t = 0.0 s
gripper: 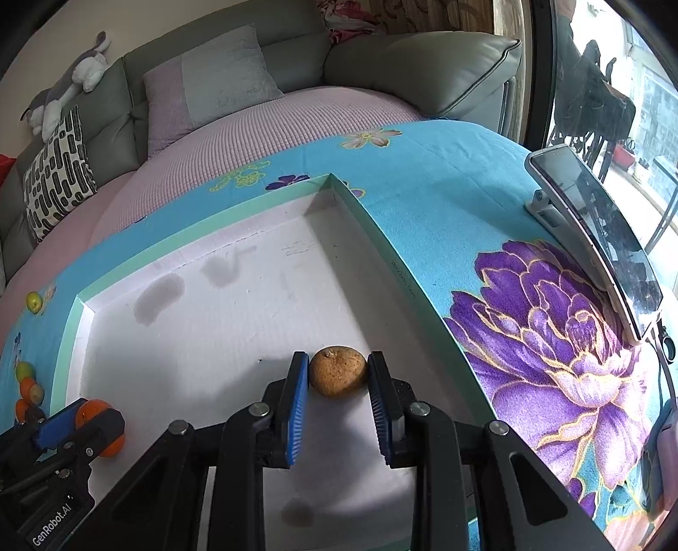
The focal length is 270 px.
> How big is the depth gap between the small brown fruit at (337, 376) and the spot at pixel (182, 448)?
Seen from the camera, the small brown fruit at (337, 376) lies further off than the spot at pixel (182, 448) by about 2.1 inches.
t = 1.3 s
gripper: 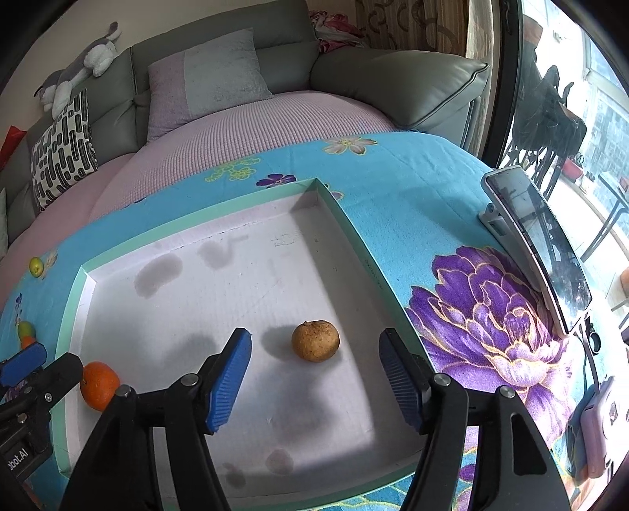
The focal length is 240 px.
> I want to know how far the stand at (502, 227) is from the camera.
Looking through the camera, the stand at (502, 227) is about 7.6 inches away.
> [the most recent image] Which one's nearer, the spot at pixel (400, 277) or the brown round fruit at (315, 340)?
Comparing how far the spot at pixel (400, 277) and the brown round fruit at (315, 340) are from the camera, the nearer is the brown round fruit at (315, 340).
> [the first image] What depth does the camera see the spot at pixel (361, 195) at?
Looking through the camera, the spot at pixel (361, 195) is about 8.9 inches away.
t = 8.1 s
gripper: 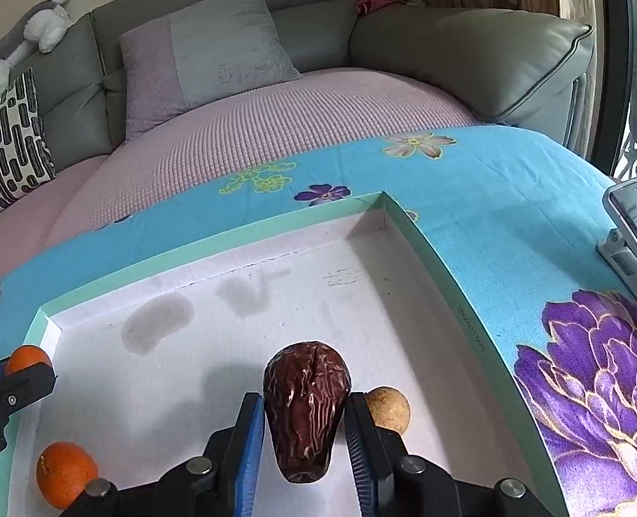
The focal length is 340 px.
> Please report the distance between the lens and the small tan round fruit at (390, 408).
The picture puts the small tan round fruit at (390, 408) at a depth of 4.7 inches.
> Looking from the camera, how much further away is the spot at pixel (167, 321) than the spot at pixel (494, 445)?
Depth-wise, the spot at pixel (167, 321) exceeds the spot at pixel (494, 445) by 3.6 inches.
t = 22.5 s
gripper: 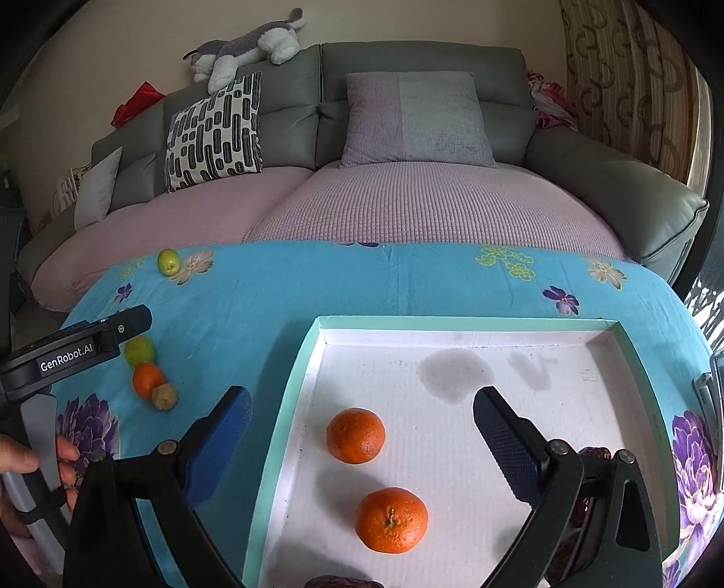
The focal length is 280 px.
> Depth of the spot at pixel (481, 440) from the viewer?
The depth of the spot at pixel (481, 440) is 6.3 inches.
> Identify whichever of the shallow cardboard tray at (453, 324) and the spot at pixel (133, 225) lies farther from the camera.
Between the spot at pixel (133, 225) and the shallow cardboard tray at (453, 324), the one that lies farther from the camera is the spot at pixel (133, 225).
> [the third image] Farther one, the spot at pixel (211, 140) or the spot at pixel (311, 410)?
Of the spot at pixel (211, 140) and the spot at pixel (311, 410), the more remote from the camera is the spot at pixel (211, 140).
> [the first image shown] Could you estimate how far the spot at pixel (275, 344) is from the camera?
Relative to the camera, the spot at pixel (275, 344) sits at a depth of 5.7 inches.
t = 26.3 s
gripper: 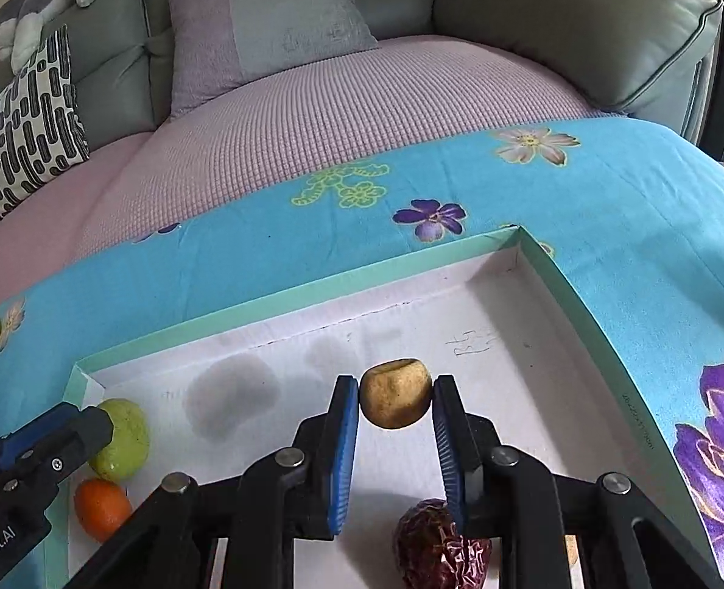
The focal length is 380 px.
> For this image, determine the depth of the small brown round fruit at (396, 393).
Looking through the camera, the small brown round fruit at (396, 393) is about 4.5 inches away.
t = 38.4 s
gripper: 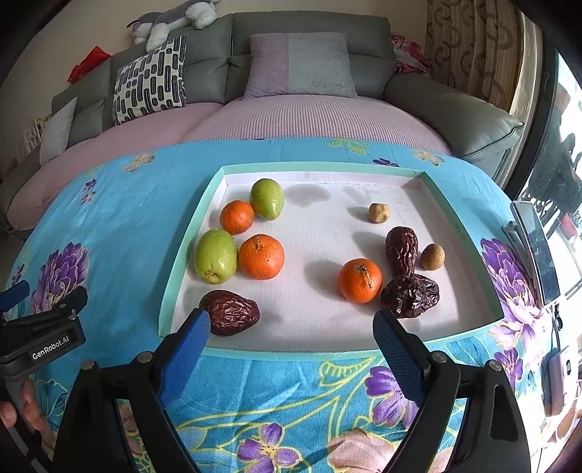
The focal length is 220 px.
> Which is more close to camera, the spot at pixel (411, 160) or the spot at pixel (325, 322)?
For the spot at pixel (411, 160) versus the spot at pixel (325, 322), closer to the camera is the spot at pixel (325, 322).
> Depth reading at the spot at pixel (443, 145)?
The z-distance from the camera to the spot at pixel (443, 145) is 17.6 inches.
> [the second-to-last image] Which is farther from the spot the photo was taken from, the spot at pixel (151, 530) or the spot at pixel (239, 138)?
Measured from the camera, the farther of the spot at pixel (151, 530) and the spot at pixel (239, 138) is the spot at pixel (239, 138).
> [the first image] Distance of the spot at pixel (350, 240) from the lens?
The spot at pixel (350, 240) has a depth from the camera of 7.5 inches.
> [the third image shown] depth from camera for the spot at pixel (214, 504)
The camera is separated from the spot at pixel (214, 504) by 2.3 inches.
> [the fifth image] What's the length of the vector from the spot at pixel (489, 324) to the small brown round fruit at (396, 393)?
The real-world distance between the spot at pixel (489, 324) and the small brown round fruit at (396, 393) is approximately 3.5 inches.
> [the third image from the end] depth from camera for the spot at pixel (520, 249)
The depth of the spot at pixel (520, 249) is 12.7 inches.
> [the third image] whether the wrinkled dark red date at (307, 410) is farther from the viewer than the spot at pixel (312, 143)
No
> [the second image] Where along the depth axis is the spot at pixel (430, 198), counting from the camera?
The spot at pixel (430, 198) is at a depth of 8.9 inches.
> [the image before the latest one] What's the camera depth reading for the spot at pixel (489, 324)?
The spot at pixel (489, 324) lies at roughly 7.2 inches from the camera.
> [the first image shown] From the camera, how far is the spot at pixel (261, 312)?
The range from the camera to the spot at pixel (261, 312) is 6.4 inches.
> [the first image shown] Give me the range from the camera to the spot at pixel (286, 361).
The depth of the spot at pixel (286, 361) is 5.4 inches.
